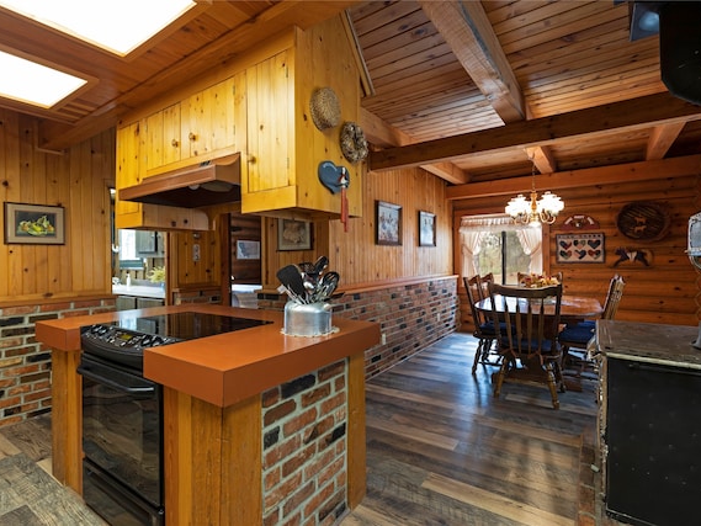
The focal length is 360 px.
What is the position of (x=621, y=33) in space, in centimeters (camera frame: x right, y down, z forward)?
(160, -136, 214)

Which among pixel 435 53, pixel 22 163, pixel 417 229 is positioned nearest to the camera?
pixel 435 53

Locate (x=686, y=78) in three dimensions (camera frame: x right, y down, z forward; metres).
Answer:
(1.12, -0.62, 1.21)

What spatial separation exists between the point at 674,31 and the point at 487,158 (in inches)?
154

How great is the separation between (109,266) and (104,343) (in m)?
2.07

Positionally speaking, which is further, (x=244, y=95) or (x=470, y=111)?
(x=470, y=111)

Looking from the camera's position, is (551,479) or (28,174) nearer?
(551,479)

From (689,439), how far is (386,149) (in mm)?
3139

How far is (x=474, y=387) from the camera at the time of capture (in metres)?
3.37

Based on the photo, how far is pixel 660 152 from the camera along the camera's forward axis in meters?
4.07

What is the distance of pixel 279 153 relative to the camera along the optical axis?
1582 mm

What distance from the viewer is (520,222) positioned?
5368mm

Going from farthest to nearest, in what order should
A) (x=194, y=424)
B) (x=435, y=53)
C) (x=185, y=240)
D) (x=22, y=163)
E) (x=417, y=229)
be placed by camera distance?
1. (x=417, y=229)
2. (x=185, y=240)
3. (x=22, y=163)
4. (x=435, y=53)
5. (x=194, y=424)

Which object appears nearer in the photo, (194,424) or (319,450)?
(194,424)

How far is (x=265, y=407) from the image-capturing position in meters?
1.26

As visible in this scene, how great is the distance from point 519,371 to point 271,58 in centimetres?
312

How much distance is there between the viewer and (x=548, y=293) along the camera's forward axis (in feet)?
8.90

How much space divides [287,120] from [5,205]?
256 centimetres

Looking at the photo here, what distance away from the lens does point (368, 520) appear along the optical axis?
1.67 m

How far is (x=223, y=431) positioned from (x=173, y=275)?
2.84m

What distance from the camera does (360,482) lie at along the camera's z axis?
1.79 m

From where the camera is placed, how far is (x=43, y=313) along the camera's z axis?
2.79 m

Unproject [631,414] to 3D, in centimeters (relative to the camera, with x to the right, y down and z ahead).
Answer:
(110, 59, 142)
